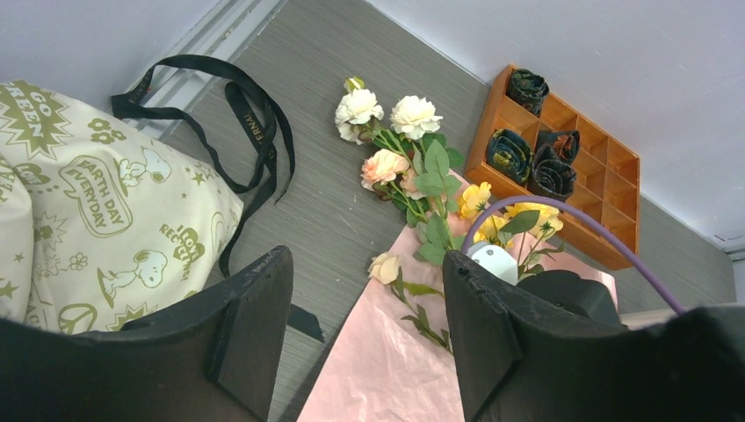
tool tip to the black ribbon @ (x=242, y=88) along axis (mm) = 382
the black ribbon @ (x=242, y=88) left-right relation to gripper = left
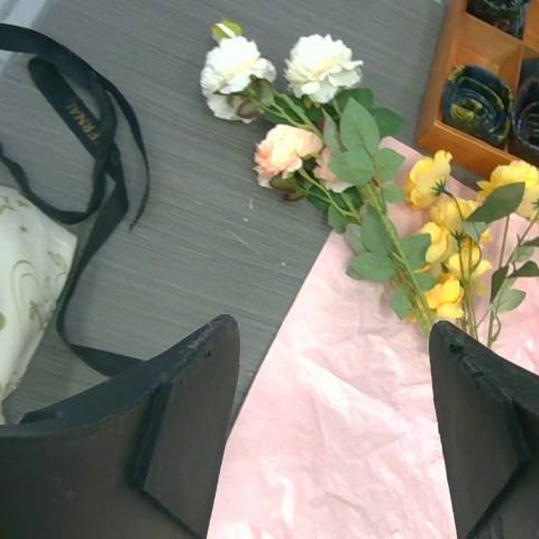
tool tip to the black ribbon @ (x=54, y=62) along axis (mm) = 344
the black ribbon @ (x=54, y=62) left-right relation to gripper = left
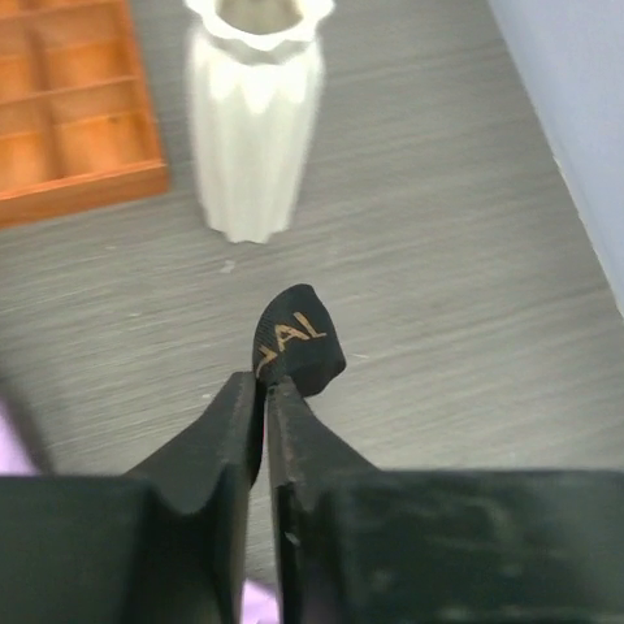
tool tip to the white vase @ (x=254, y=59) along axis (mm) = 197
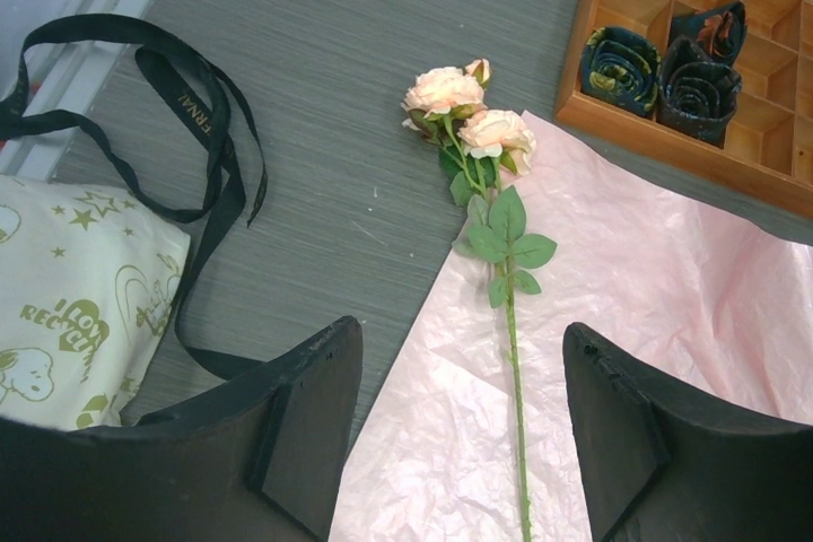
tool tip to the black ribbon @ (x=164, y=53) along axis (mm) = 330
